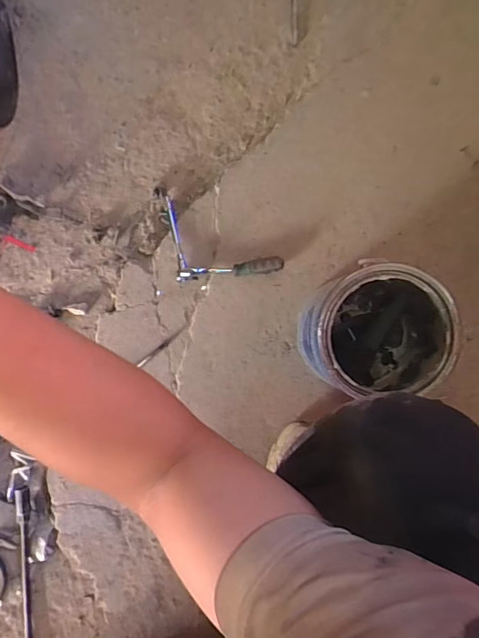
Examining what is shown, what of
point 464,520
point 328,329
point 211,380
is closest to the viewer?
point 464,520

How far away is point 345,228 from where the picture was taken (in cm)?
65.5

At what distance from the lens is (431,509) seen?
23.7 centimetres

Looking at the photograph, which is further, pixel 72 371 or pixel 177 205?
pixel 177 205

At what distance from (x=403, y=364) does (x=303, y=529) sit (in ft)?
1.357

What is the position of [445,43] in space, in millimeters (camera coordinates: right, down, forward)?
(284, -382, 657)

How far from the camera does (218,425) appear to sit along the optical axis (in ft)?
2.123

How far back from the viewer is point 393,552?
226mm

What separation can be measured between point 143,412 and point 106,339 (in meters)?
0.390

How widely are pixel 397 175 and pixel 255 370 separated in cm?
33.5

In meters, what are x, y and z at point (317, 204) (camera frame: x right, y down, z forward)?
(0.110, -0.161, 0.660)

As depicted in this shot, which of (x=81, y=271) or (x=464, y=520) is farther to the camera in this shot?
(x=81, y=271)

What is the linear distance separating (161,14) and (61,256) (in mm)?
376

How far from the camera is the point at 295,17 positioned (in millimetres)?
679

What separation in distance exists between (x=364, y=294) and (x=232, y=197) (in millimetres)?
228

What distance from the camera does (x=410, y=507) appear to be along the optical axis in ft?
0.784

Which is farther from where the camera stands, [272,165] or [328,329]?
[272,165]

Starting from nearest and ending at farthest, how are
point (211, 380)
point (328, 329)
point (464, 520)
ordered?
point (464, 520)
point (328, 329)
point (211, 380)

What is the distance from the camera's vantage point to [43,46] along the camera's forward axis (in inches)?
25.90

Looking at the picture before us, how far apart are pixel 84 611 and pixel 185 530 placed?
526 millimetres

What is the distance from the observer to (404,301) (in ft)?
1.966

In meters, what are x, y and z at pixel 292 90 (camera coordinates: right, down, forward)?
(0.077, -0.332, 0.682)

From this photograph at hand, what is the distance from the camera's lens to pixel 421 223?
0.643 m
